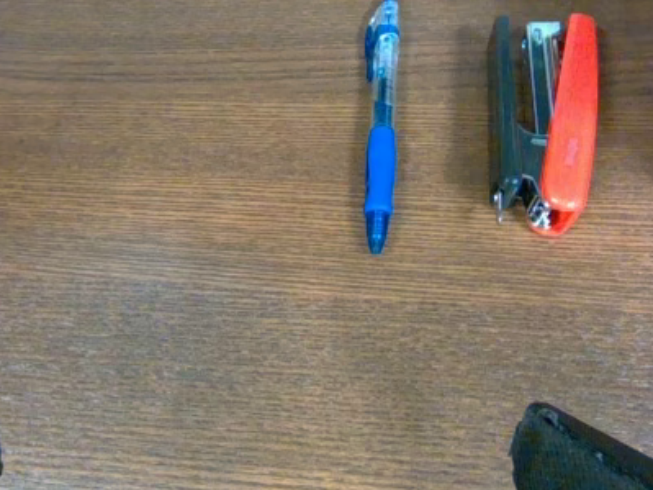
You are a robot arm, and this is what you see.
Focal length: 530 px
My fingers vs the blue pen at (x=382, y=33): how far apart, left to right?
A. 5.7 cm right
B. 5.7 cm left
A
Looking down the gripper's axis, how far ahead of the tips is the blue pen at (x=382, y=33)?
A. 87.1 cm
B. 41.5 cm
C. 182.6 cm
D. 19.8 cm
D
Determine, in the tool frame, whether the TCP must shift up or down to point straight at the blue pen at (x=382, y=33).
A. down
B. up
B
